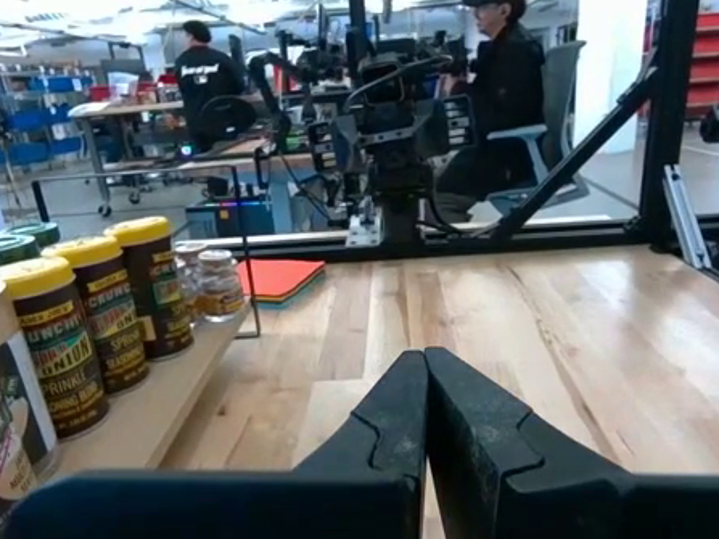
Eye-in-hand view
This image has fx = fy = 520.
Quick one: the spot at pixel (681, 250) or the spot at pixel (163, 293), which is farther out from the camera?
The spot at pixel (681, 250).
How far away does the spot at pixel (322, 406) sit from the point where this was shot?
I'd say 42.1 cm.
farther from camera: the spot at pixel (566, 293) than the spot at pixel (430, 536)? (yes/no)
yes
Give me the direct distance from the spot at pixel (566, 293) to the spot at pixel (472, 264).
Around 14.5 cm, point to point.
